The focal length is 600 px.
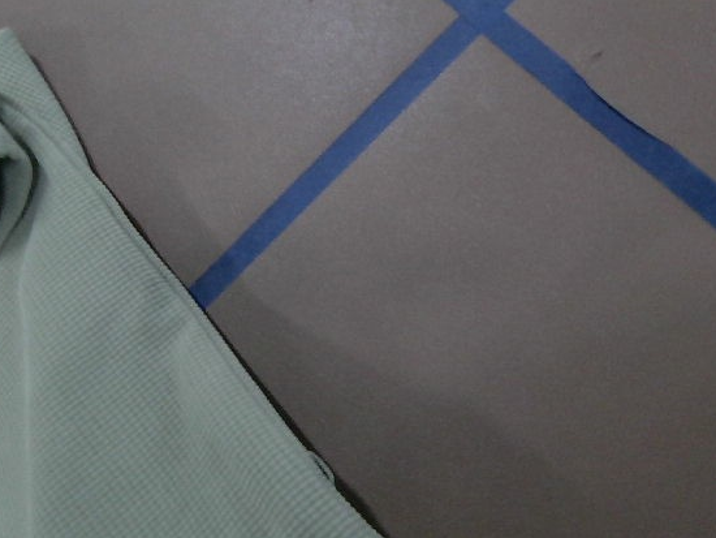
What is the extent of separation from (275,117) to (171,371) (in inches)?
3.69

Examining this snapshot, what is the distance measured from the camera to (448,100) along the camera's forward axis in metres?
0.195

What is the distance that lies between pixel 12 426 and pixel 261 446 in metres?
0.099

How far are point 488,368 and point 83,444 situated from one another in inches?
5.09

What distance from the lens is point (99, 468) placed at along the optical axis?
189 millimetres

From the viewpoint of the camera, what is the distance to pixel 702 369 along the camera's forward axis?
16.3cm

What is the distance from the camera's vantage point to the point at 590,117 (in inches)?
7.17

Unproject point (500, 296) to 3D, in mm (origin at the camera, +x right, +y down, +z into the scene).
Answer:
(43, 8, 181)

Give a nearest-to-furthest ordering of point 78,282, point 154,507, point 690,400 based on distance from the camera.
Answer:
point 690,400
point 154,507
point 78,282

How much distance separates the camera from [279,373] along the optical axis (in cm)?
19.7

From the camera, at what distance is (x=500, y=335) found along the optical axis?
0.589 ft

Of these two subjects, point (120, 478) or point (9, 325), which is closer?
point (120, 478)

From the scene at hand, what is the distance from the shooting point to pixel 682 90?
0.176 m

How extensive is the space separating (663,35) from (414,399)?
0.434ft

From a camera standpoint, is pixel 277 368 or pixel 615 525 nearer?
pixel 615 525

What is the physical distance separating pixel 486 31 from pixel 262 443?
0.483ft

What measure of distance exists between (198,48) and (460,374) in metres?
0.153

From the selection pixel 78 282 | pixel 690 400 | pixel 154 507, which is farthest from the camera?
pixel 78 282

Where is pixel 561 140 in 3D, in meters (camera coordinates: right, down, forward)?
(0.062, -0.039, 0.183)

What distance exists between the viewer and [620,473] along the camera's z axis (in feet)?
0.541

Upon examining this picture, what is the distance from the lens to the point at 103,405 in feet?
0.634

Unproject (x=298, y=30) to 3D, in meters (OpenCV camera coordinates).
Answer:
(-0.021, -0.085, 0.215)

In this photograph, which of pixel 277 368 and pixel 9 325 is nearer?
pixel 277 368
